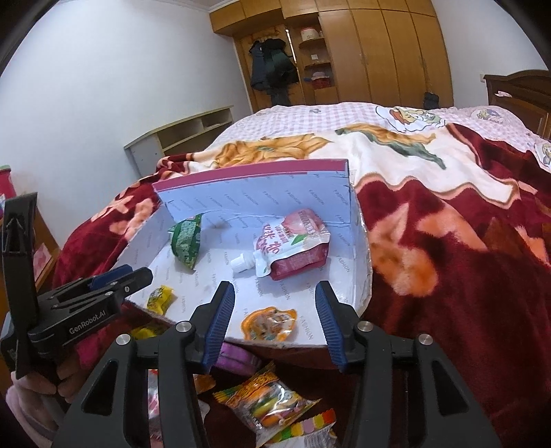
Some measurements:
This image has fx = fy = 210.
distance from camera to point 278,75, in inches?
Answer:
Roughly 96.6 inches.
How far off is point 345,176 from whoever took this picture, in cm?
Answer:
Roughly 19.5 centimetres.
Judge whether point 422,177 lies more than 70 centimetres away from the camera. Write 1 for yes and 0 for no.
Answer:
0
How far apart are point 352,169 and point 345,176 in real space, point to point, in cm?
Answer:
Roughly 20.2 centimetres.
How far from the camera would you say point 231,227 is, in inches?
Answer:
Roughly 11.7 inches.
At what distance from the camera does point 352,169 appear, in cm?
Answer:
Roughly 37.1 centimetres.
